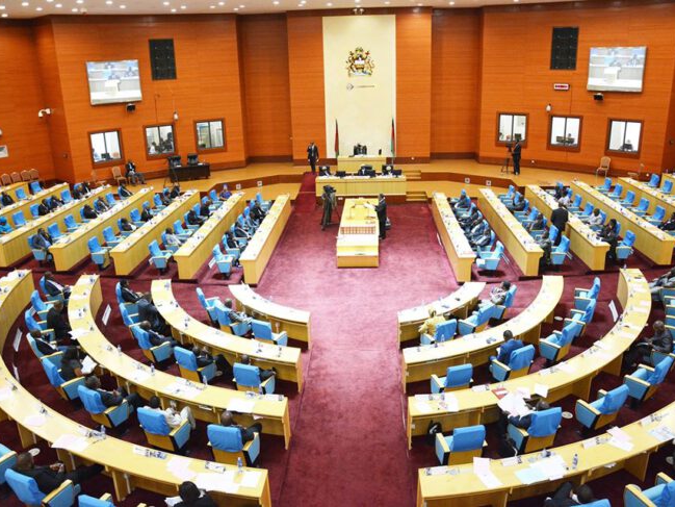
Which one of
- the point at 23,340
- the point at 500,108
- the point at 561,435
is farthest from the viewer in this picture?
the point at 500,108

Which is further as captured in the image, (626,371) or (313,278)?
(313,278)

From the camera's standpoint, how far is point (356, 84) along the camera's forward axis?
25129 millimetres

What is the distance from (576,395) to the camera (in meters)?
9.51

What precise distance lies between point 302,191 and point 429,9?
30.1 feet

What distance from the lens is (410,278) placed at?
1495 centimetres

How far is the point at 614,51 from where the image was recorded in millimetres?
21858

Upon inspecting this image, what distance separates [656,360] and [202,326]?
7879mm

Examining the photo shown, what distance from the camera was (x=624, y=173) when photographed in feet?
74.7

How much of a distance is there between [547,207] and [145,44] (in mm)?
16743

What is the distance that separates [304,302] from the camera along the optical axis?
45.0 feet

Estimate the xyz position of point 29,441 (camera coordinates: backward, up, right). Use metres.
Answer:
(-8.64, -2.76, -4.51)

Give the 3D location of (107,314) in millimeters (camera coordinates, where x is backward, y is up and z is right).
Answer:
(-12876, -1339, -5016)

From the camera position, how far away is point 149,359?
11133 mm

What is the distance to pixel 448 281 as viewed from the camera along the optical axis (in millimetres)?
14723

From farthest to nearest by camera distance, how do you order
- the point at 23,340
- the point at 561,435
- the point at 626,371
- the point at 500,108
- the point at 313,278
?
the point at 500,108 > the point at 313,278 > the point at 23,340 > the point at 626,371 > the point at 561,435

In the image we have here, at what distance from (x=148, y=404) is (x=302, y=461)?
9.13 ft

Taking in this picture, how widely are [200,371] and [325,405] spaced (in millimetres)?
2188

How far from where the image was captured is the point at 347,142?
25893mm

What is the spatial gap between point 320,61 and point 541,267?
14283 mm

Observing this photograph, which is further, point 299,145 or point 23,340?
point 299,145

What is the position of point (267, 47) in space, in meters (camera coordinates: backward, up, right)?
(-25.75, 8.98, -3.04)

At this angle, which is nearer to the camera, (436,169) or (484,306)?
(484,306)
